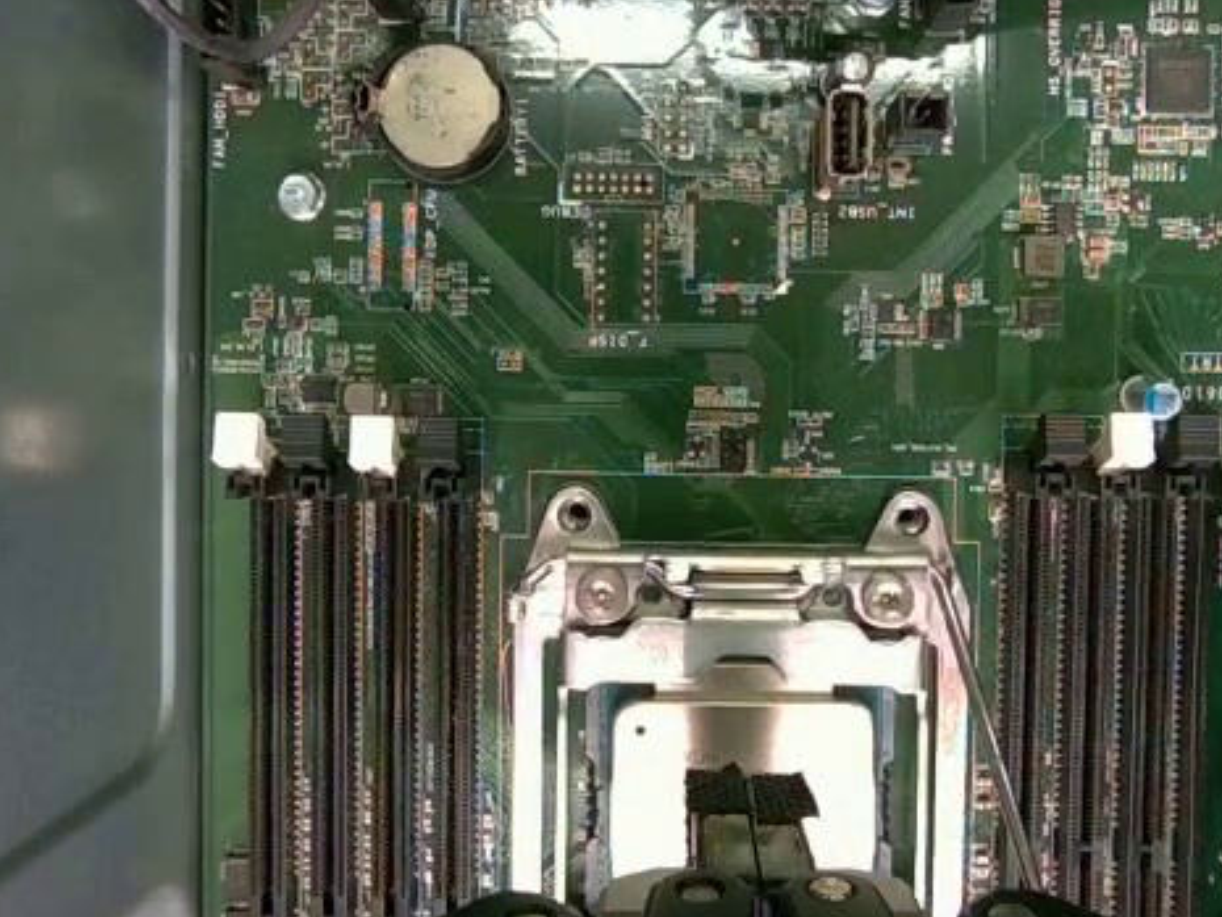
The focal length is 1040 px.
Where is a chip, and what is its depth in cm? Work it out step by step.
Location: (1176, 67)
Opposite edges: (1178, 45), (1178, 114)
Span in the image = 114 - 45 = 69 px
Actual span ≈ 1.1 cm
Distance = focal length · actual span / span in the image = 1040 · 1.1 / 69 = 16.6 cm
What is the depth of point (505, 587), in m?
0.173
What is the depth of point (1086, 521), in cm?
17.1
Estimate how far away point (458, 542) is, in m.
0.171
